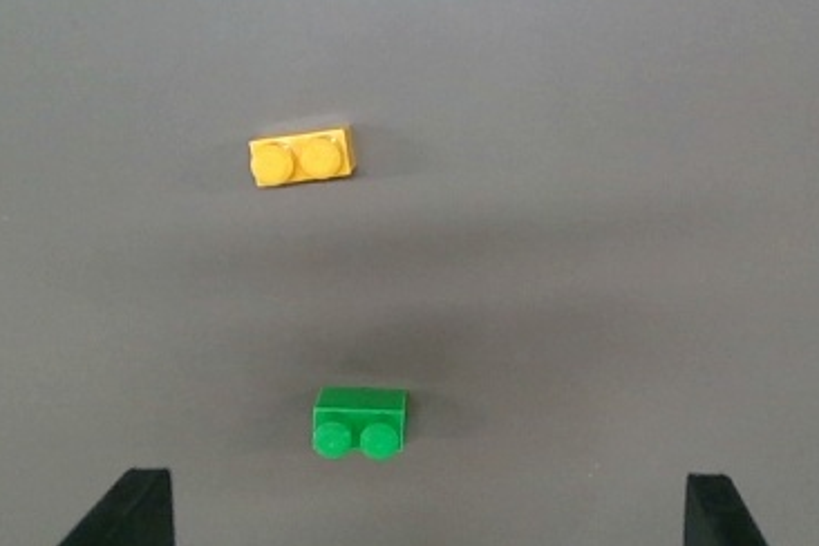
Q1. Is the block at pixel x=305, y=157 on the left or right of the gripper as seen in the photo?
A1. Left, as far as I can tell.

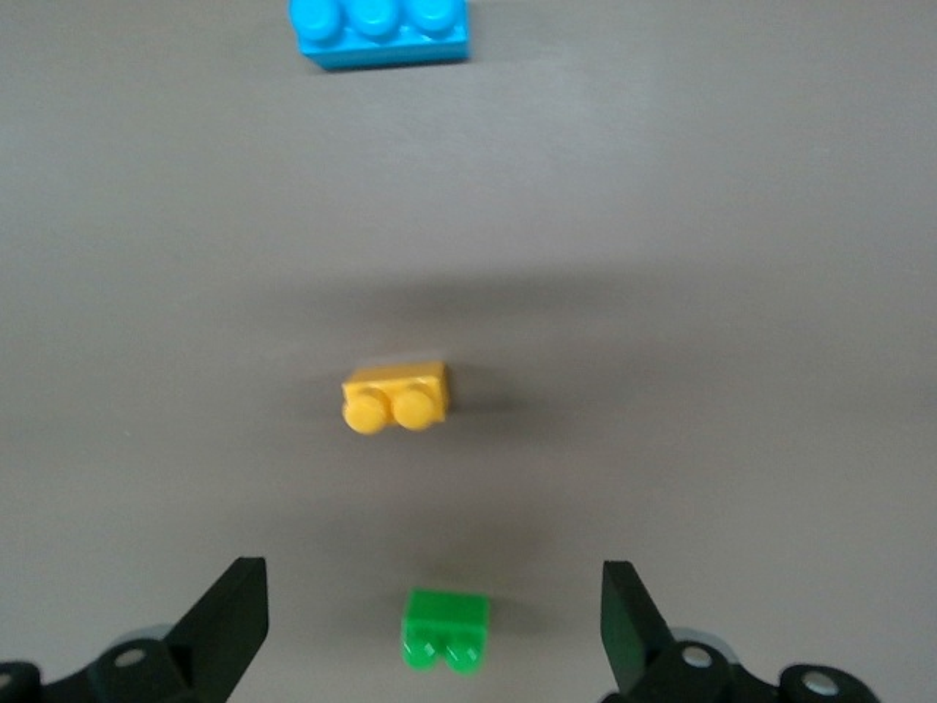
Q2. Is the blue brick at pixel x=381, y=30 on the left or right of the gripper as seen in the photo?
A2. Left, as far as I can tell.

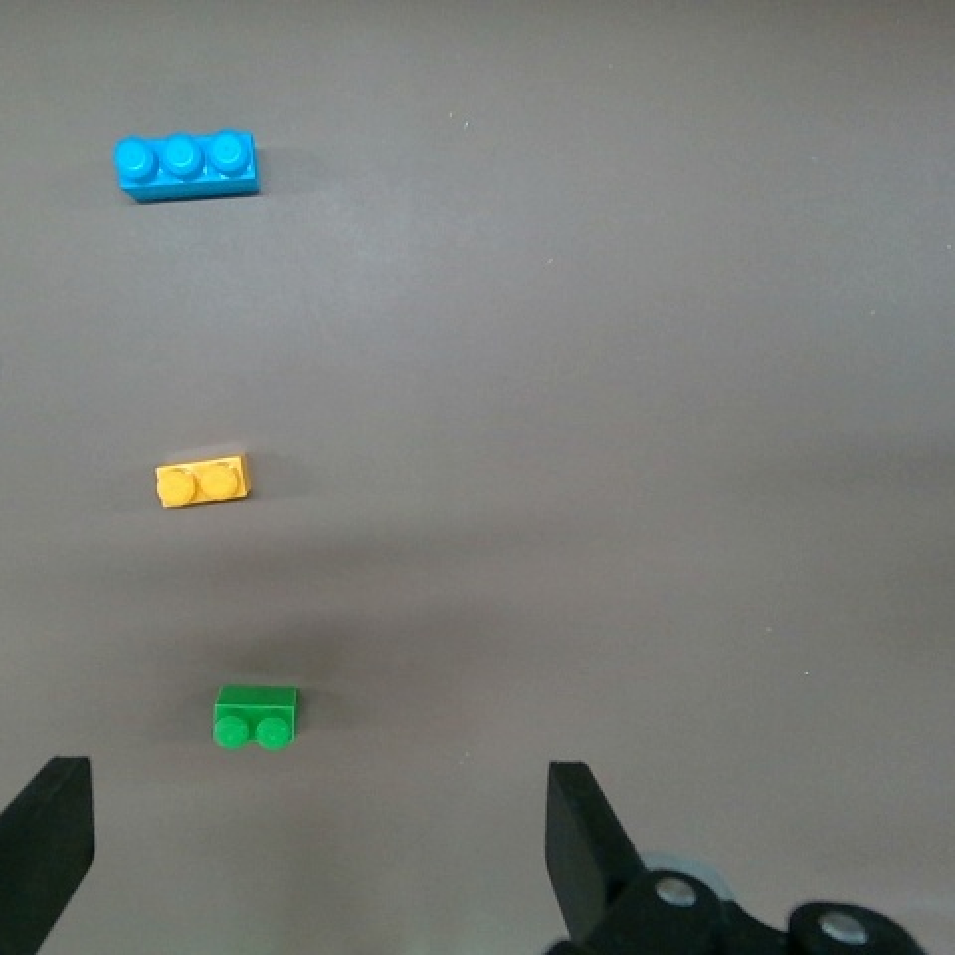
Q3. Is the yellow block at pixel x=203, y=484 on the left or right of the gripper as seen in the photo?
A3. Left, as far as I can tell.

